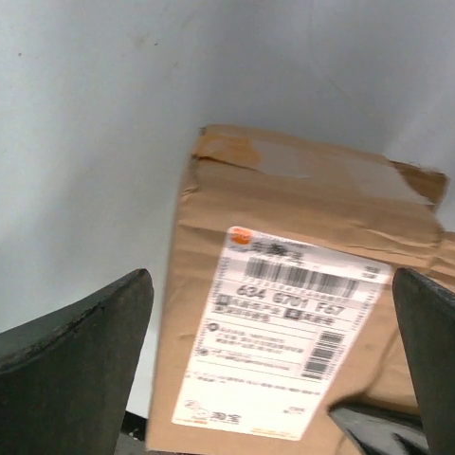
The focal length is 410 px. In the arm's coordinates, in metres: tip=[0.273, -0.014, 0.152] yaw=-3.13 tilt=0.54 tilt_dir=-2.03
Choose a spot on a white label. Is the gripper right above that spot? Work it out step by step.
White label: at (294, 294)
Going straight down, the gripper lands at: (256, 246)
Offset right in the picture ≈ 0.017 m
Offset up in the picture ≈ -0.026 m
Picture right, in the arm's axes = (cos(yaw), sin(yaw)) = (cos(-3.13), sin(-3.13)) = (-1.000, -0.012)
Picture up, in the arm's axes = (-sin(yaw), cos(yaw)) = (0.012, -1.000)
Move = offset right × picture right + offset up × picture up = 0.017 × (-1.000, -0.012) + (-0.026) × (0.012, -1.000) = (-0.017, 0.026) m
Target = tip + move = (0.273, -0.014) + (-0.017, 0.026) = (0.256, 0.012) m
Distance to move = √((-0.017)² + 0.026²) = 0.031 m
Lined up (within 0.02 m)? 0.031 ≥ 0.02, so no
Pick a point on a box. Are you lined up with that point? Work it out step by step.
Box: at (304, 218)
Going straight down, the gripper lands at: (256, 246)
Offset right in the picture ≈ 0.021 m
Offset up in the picture ≈ 0.011 m
Picture right, in the arm's axes = (cos(yaw), sin(yaw)) = (cos(-3.13), sin(-3.13)) = (-1.000, -0.012)
Picture up, in the arm's axes = (-sin(yaw), cos(yaw)) = (0.012, -1.000)
Move = offset right × picture right + offset up × picture up = 0.021 × (-1.000, -0.012) + 0.011 × (0.012, -1.000) = (-0.021, -0.011) m
Target = tip + move = (0.273, -0.014) + (-0.021, -0.011) = (0.252, -0.025) m
Distance to move = √((-0.021)² + (-0.011)²) = 0.024 m
Lined up (within 0.02 m)? 0.024 ≥ 0.02, so no
